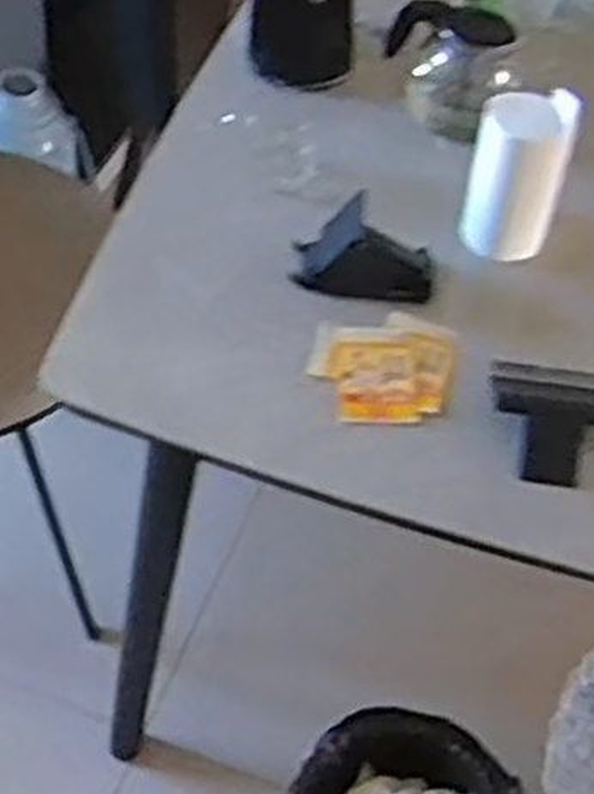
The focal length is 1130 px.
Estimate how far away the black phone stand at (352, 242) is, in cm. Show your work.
Edge pixels: (291, 272), (435, 272)
Real size ≈ 13.5 cm
Size in the image = 435 - 291 = 144 px
Distance from the camera = focal length · real size / size in the image = 1130 · 13.5 / 144 = 105.9 cm
